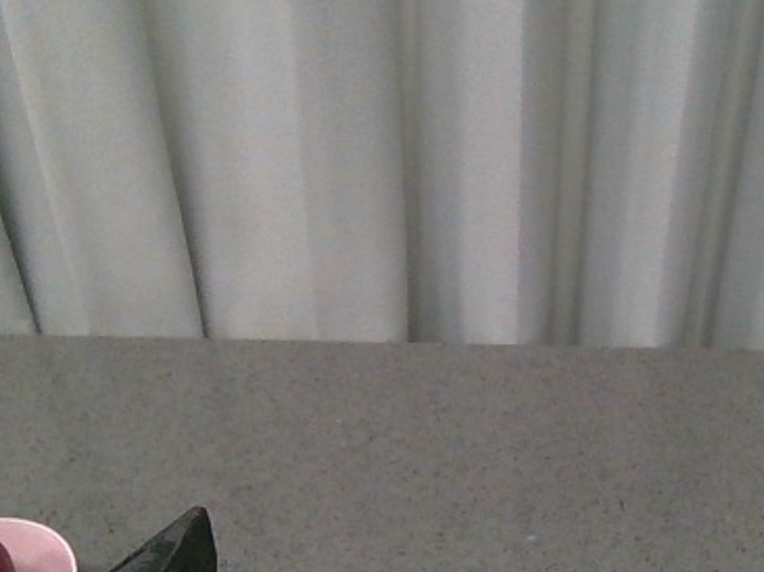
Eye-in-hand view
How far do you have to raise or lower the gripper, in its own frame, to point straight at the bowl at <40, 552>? 24.7cm down
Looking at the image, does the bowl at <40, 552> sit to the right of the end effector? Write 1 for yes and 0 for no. 0
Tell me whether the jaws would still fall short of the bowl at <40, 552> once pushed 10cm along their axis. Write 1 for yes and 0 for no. 1
